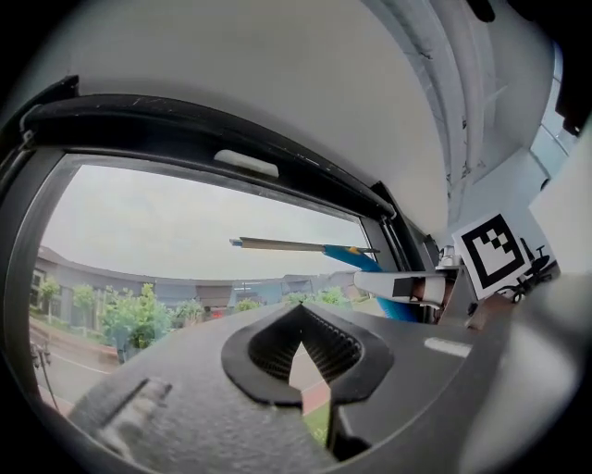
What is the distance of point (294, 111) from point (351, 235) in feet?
1.10

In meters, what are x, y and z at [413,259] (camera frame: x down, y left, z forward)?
(0.072, -0.327, 0.328)

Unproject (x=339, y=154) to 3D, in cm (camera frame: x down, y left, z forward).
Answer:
(-20.9, -10.9, 32.6)

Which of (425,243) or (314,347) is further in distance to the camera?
(425,243)

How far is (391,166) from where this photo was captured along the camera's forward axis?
377mm

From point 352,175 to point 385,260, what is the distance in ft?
0.91

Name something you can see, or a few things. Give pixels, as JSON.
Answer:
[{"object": "blade", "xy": [286, 245]}]

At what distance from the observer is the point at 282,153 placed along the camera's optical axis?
15.9cm

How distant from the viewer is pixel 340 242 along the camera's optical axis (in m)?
0.34

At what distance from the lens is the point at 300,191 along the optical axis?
19.5 centimetres

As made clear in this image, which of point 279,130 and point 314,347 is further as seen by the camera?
point 279,130

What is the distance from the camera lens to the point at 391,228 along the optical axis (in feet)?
1.22

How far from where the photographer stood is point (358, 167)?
0.37 m

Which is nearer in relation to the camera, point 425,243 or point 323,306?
point 323,306

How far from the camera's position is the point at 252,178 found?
0.510 ft

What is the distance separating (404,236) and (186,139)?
512 millimetres

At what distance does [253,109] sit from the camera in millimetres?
200

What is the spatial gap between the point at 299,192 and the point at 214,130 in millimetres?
131
